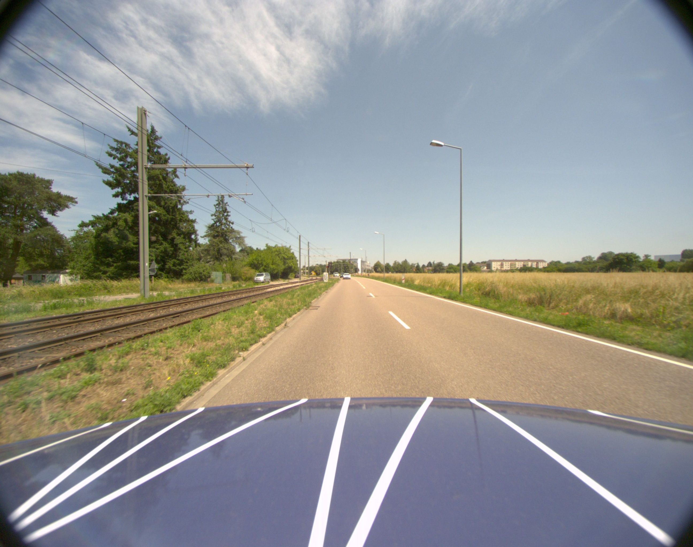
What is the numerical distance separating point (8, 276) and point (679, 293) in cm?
5399

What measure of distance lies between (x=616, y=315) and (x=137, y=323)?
14.5 m

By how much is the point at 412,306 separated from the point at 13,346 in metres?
12.6

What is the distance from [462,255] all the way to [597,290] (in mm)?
5739

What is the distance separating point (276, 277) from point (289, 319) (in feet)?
179

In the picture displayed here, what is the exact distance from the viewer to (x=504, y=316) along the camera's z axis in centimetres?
874

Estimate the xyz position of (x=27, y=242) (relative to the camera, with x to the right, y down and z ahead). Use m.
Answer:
(-38.22, -4.04, 29.06)

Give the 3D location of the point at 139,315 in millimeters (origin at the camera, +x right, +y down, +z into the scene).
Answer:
(-8343, 1546, 9727)

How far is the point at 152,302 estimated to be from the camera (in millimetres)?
13214

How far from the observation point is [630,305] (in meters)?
6.68

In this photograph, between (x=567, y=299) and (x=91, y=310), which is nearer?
(x=567, y=299)

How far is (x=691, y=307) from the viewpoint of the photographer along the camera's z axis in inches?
249

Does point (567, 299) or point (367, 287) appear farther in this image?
point (367, 287)

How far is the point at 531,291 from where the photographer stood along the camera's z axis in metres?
11.0

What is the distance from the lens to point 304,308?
1094 centimetres

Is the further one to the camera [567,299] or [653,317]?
[567,299]

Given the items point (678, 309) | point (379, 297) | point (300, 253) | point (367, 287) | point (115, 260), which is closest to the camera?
point (678, 309)

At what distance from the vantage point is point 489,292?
12.9 m

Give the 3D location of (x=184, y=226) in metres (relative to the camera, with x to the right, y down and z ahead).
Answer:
(-28.61, -8.69, 42.68)

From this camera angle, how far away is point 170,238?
108 ft

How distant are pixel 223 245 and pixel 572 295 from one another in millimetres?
44249

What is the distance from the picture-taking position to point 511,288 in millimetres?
12345

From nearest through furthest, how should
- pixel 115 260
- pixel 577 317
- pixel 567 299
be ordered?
pixel 577 317 → pixel 567 299 → pixel 115 260
